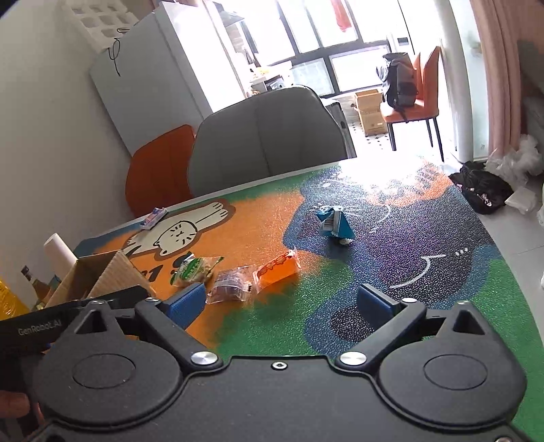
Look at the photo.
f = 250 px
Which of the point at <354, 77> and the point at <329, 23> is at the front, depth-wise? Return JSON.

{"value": "point at <329, 23>"}

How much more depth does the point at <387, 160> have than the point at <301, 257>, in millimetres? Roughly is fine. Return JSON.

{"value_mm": 112}

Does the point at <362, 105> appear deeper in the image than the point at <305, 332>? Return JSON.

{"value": true}

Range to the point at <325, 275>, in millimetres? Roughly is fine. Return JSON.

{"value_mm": 278}

